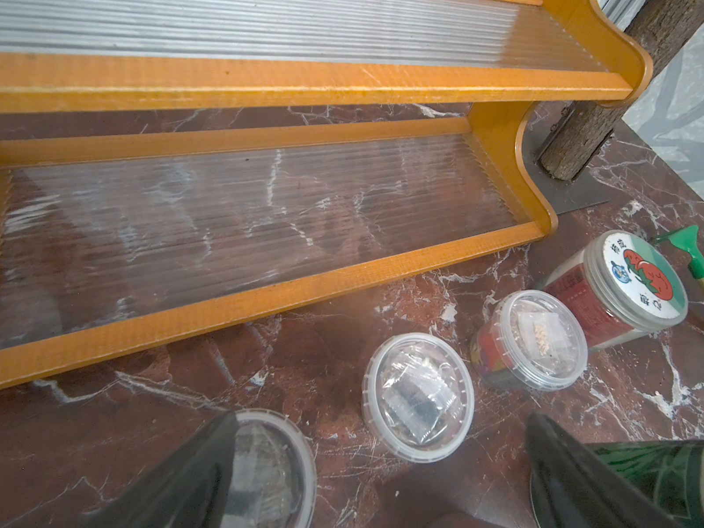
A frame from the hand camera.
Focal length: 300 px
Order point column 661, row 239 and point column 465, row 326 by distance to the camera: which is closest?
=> point column 465, row 326
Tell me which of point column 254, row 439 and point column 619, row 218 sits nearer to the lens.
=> point column 254, row 439
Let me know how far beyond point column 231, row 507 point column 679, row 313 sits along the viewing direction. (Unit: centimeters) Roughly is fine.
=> 7 centimeters
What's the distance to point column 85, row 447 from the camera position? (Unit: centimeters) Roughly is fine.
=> 19 centimeters
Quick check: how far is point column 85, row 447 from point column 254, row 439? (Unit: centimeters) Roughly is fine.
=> 12 centimeters
